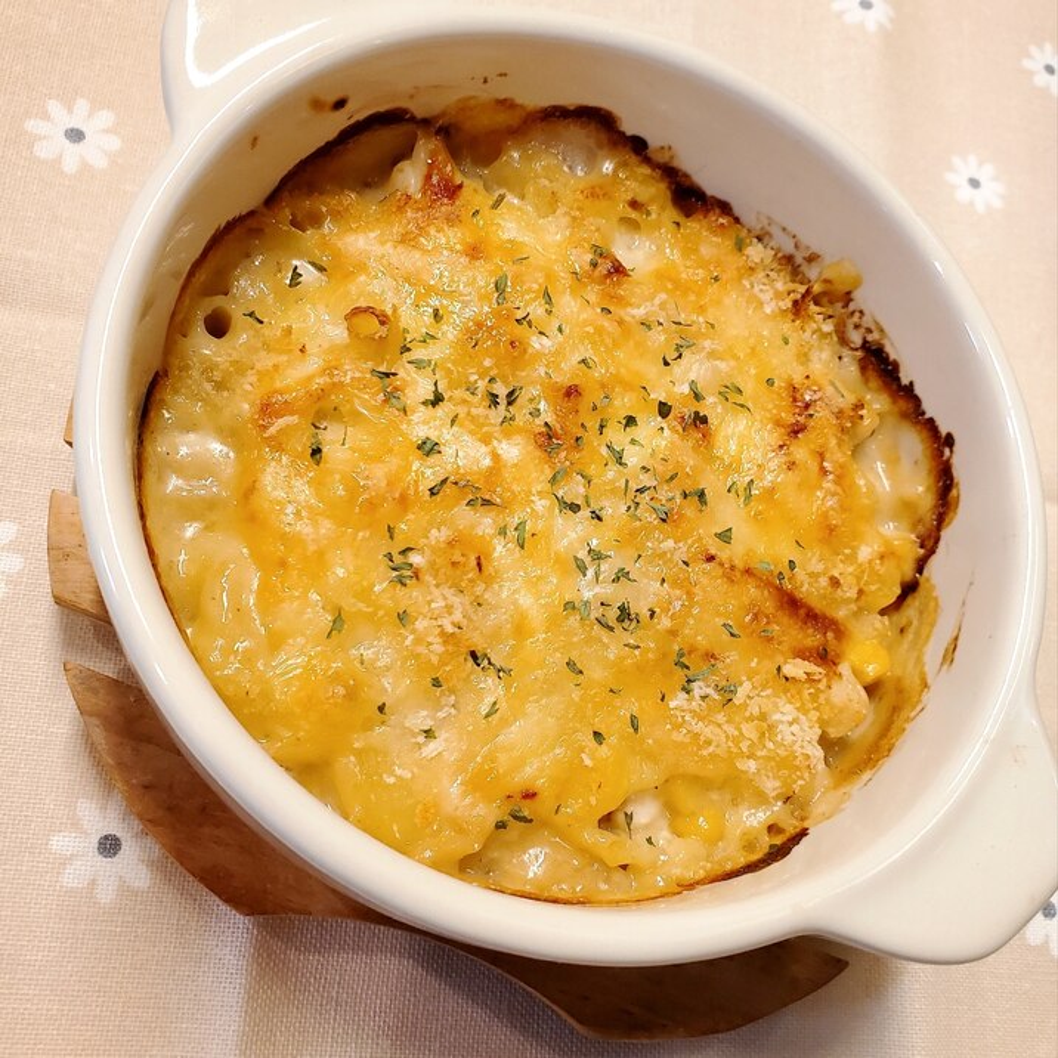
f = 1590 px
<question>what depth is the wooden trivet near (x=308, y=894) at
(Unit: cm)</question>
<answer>26.7 cm</answer>
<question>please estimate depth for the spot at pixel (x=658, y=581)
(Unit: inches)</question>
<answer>10.3 in</answer>
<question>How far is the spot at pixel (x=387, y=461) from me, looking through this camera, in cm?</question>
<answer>25.6 cm</answer>
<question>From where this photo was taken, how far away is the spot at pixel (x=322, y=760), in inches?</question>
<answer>9.6 in</answer>
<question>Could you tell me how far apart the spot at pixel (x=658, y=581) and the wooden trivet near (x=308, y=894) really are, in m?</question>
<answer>0.079 m</answer>
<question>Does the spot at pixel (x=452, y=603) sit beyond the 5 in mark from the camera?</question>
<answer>yes</answer>
